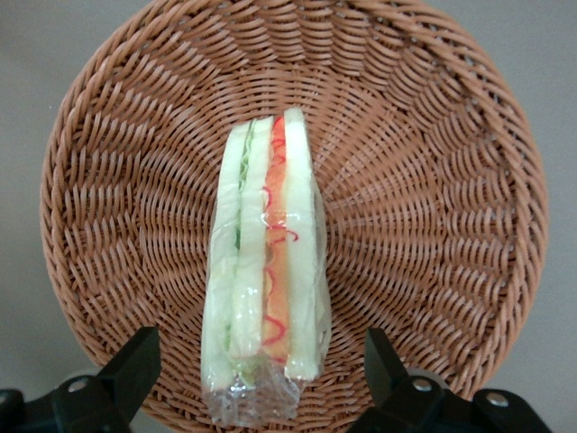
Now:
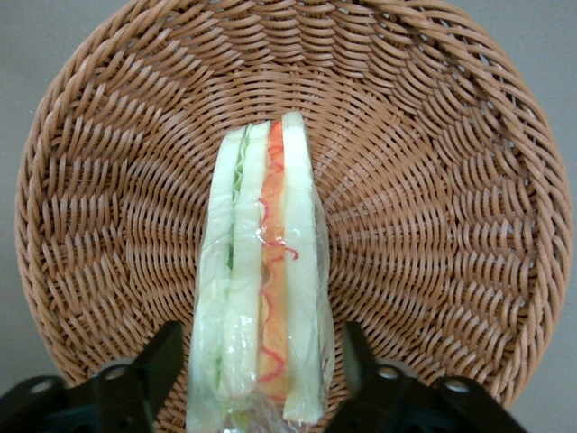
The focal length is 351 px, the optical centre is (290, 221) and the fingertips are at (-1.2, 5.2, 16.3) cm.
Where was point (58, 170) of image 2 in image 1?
[78, 162]
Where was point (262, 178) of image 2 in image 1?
[266, 168]
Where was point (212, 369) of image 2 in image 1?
[223, 333]
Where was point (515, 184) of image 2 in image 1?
[497, 174]
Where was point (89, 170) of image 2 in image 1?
[106, 162]
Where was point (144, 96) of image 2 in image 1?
[157, 93]
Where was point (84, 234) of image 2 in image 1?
[101, 221]
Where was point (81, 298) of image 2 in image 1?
[99, 279]
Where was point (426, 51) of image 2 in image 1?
[416, 52]
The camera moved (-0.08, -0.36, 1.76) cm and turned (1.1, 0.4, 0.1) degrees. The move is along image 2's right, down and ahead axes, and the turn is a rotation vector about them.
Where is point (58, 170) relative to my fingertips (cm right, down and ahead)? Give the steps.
In image 1: (78, 162)
Lens distortion: small
Without the rotation = (78, 162) rotated by (-1.1, -0.4, -0.1) degrees = (75, 169)
Parallax in x = 75 - 58 = 17 px
Pixels from centre = 75 - 290 = -215 px
Depth = (focal length · move right - pixels from centre · move ahead) / parallax = (351 · (-0.08) - (-215) · 1.76) / 17 = (-28.08 - (-378.4)) / 17 = 350.32 / 17 = 20.6 cm
Right of the camera ≈ -13.8 cm
Down from the camera ≈ -3.0 cm
Offset = (right, down, depth) - fingertips = (-13.8, -3.0, 20.6) - (-1.2, 5.2, 16.3) = (-12.6, -8.2, 4.3) cm
Between the fingers? no
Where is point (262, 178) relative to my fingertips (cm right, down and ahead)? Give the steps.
In image 1: (266, 168)
Lens distortion: small
Without the rotation = (266, 168) rotated by (-1.1, -0.4, -0.1) degrees = (264, 175)
Parallax in y = 175 - 178 = -3 px, too small to triangulate
Depth ≈ 16.5 cm
Right of the camera = (x - centre x) · depth / focal length = (262 - 290) · 16.5 / 351 = -1.3 cm
Down from the camera = (y - centre y) · depth / focal length = (178 - 221) · 16.5 / 351 = -2.0 cm
Offset = (right, down, depth) - fingertips = (-1.3, -2.0, 16.5) - (-1.2, 5.2, 16.3) = (-0.1, -7.2, 0.2) cm
Between the fingers? no
